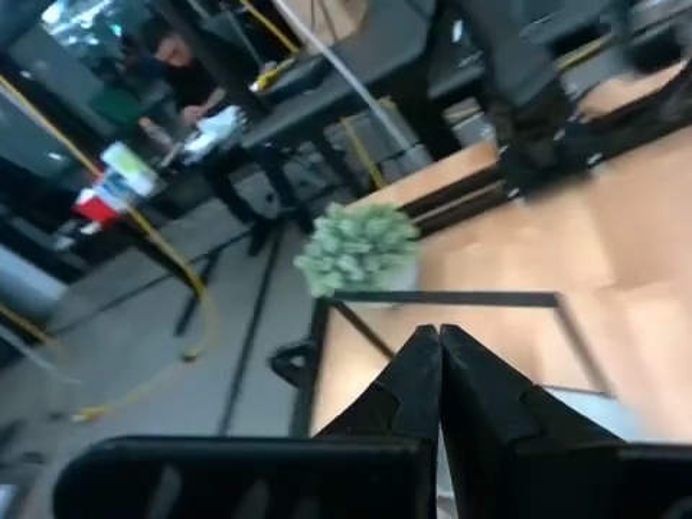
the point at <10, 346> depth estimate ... 419.2 centimeters
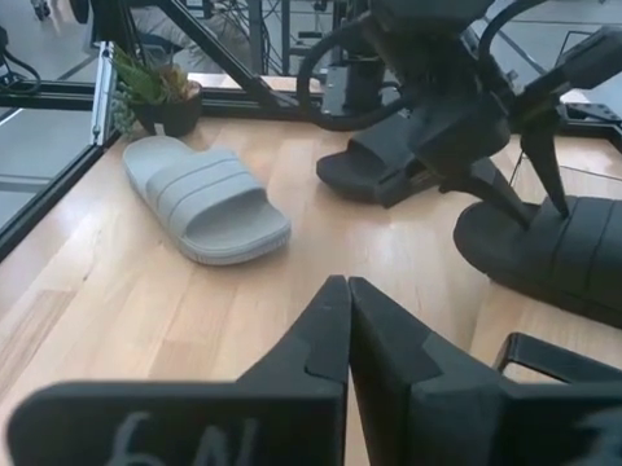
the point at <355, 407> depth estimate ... 29.5 centimeters
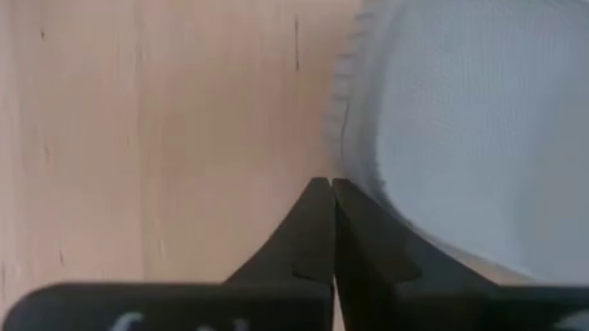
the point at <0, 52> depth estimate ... 16.1 centimeters
